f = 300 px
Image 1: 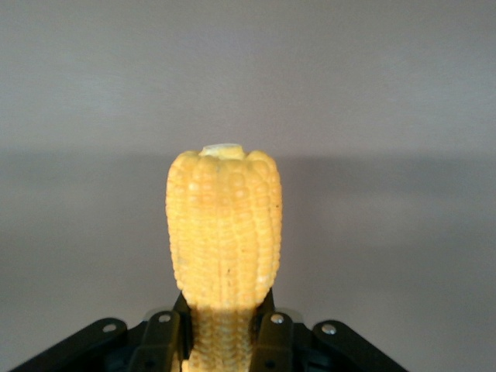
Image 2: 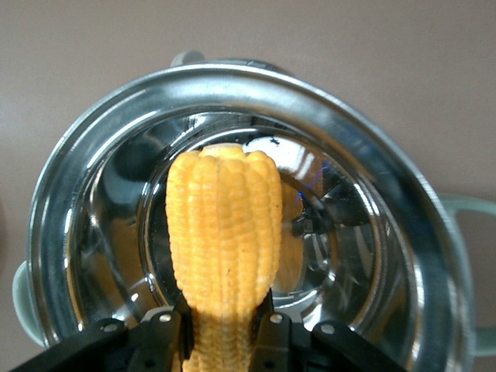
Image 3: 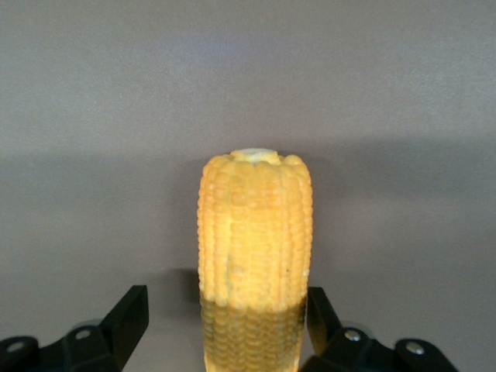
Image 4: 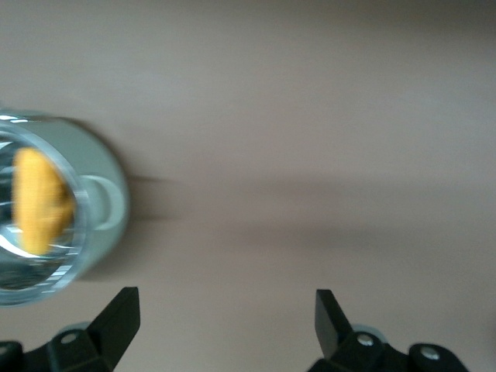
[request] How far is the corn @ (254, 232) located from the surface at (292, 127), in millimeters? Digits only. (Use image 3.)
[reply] 63
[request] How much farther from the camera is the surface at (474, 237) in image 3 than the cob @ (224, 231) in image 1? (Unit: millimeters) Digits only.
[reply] 44
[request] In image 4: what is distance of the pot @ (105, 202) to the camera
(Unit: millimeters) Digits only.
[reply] 425
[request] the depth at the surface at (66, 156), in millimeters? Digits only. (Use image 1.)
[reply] 240
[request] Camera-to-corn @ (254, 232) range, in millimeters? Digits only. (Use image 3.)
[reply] 115
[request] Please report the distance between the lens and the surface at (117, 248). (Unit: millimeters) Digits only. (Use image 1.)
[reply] 254
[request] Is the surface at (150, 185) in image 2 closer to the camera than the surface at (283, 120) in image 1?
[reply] Yep
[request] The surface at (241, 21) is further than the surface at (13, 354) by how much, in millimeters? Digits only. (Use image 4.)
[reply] 349
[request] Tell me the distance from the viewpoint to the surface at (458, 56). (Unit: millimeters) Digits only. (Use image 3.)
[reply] 141
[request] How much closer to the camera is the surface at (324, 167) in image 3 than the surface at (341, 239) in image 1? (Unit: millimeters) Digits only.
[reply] 88
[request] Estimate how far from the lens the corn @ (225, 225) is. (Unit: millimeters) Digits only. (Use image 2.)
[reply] 112
